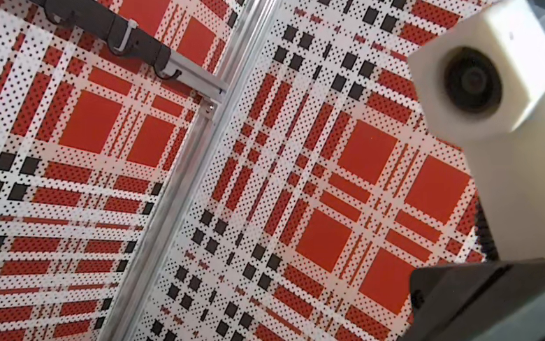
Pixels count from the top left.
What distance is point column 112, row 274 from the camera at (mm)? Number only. 789
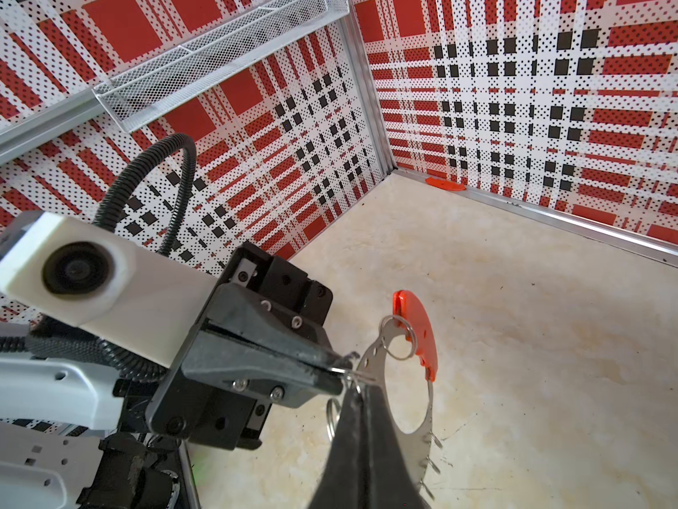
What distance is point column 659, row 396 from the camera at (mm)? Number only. 302
